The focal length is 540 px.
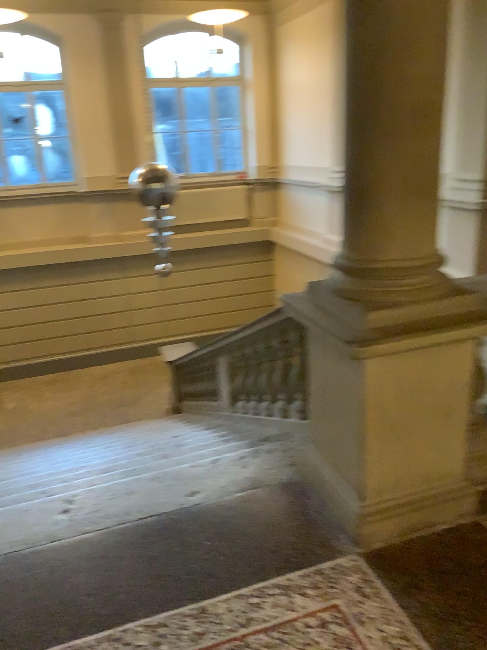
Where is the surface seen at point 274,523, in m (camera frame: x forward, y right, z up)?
(2.29, 0.13, -0.87)

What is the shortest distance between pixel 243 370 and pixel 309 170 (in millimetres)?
2154

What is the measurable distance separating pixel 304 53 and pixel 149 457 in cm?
241

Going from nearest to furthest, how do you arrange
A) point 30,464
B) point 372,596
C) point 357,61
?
point 357,61, point 372,596, point 30,464

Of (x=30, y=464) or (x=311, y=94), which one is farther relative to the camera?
(x=30, y=464)

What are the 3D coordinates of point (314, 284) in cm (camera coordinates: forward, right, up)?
(214, 29, 13)

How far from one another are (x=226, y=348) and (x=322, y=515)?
189 centimetres

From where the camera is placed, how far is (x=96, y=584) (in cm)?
202

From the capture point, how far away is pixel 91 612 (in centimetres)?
189

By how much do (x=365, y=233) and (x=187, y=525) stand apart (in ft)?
4.68

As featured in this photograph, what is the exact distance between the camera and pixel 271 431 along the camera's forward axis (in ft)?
11.2

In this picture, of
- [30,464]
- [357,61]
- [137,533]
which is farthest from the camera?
[30,464]

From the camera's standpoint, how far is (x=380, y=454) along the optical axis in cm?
214

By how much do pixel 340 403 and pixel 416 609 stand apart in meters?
0.74

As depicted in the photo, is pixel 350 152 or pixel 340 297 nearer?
pixel 350 152

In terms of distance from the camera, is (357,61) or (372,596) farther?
(372,596)

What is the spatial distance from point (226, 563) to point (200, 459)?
853 millimetres

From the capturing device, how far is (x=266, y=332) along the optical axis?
10.9 ft

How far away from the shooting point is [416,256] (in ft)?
6.56

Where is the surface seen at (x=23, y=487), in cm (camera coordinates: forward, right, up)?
(297, -121, -94)

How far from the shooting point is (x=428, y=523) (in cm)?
228

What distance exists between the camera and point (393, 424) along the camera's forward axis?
2127mm

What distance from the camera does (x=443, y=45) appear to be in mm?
1829
